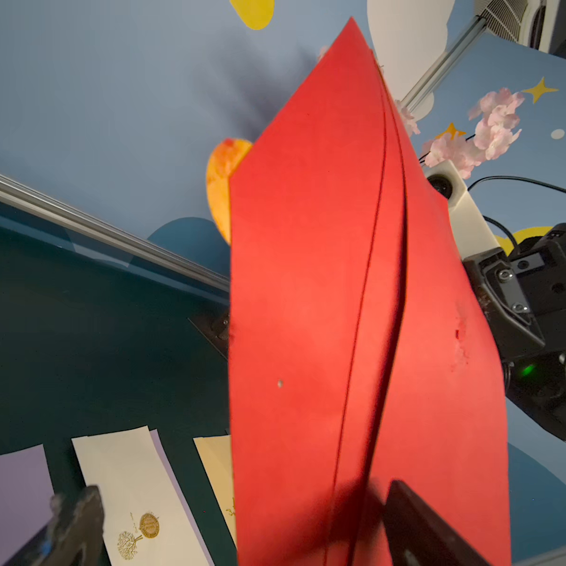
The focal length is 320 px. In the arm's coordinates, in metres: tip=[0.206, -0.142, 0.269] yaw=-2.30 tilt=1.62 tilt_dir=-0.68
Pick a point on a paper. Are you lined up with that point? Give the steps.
Paper: at (337, 293)
Spot straight below the gripper: (244, 488)
Gap right in the image ≈ -0.012 m (measured in the arm's xy plane; from this camera angle, the point appears right of the landing spot)
Gap up in the image ≈ 0.018 m
Image right, in the arm's axes = (cos(yaw), sin(yaw)) = (cos(-2.30), sin(-2.30)) = (-0.666, -0.746)
Image up, in the arm's axes = (-sin(yaw), cos(yaw)) = (0.746, -0.666)
Move = gap right · image right + gap up · image up = -0.012 · (-0.666, -0.746) + 0.018 · (0.746, -0.666) = (0.021, -0.003) m
Target = tip + move = (0.206, -0.142) + (0.021, -0.003) = (0.227, -0.145) m
Distance to move = √(0.021² + (-0.003)²) = 0.021 m
Lined up (within 0.02 m)? 0.021 ≥ 0.02, so no
